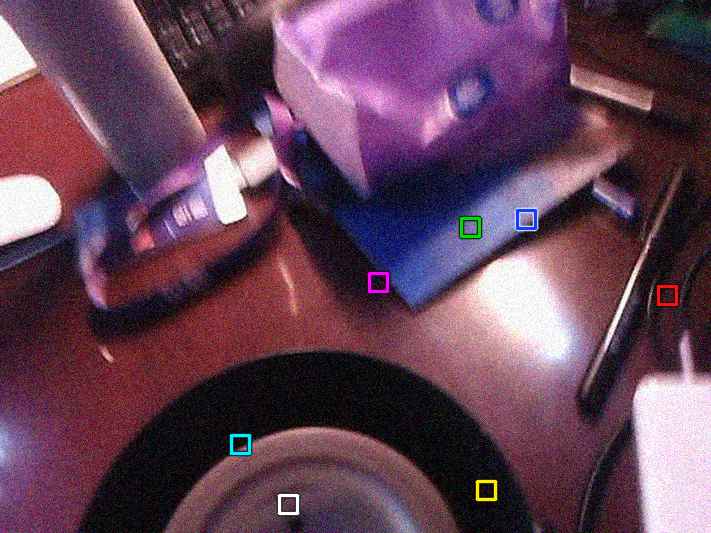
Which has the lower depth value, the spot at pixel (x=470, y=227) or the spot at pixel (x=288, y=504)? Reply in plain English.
The spot at pixel (x=288, y=504) is nearer the lens.

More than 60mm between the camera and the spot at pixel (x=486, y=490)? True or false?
true

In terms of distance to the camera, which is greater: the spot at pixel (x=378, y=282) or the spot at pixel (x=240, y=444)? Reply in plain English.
The spot at pixel (x=378, y=282) is further.

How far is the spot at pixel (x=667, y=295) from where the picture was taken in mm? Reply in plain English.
Maybe 298mm.

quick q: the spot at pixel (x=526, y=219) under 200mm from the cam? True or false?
false

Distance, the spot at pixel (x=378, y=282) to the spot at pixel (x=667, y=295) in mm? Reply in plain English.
Looks like 138mm.

